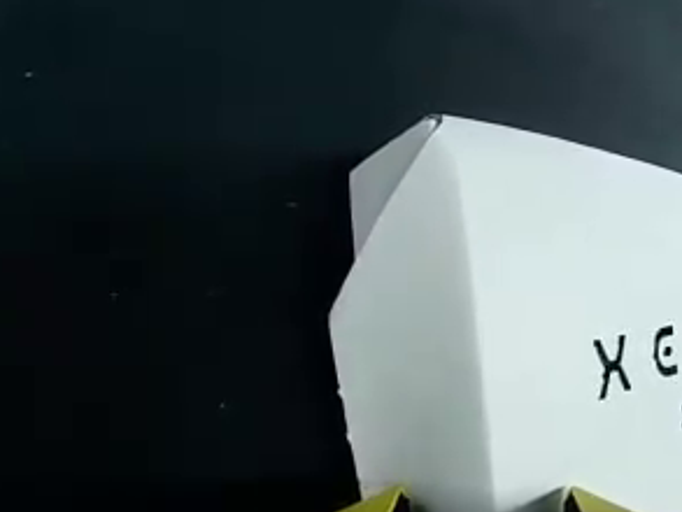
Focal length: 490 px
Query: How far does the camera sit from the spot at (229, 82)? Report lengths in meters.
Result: About 0.125 meters.
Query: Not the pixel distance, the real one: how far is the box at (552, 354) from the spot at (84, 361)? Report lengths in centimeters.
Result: Best guess: 10.7 centimeters.
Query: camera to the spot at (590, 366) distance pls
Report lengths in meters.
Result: That's 0.103 meters.
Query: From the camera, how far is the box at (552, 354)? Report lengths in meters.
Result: That's 0.099 meters.
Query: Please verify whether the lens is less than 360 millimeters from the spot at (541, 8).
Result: yep
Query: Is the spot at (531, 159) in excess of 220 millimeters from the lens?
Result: nope
